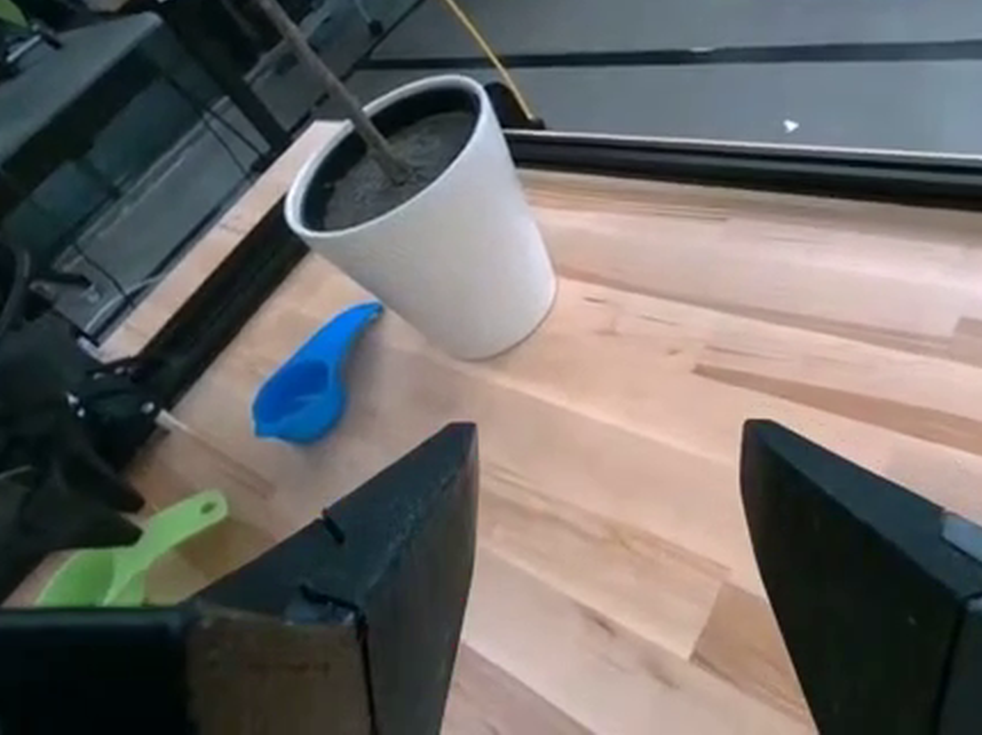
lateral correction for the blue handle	18.0 centimeters to the left
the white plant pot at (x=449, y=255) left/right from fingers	6.3 centimeters to the left
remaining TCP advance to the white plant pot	29.8 centimeters
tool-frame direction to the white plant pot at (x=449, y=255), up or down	down
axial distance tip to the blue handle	36.8 centimeters
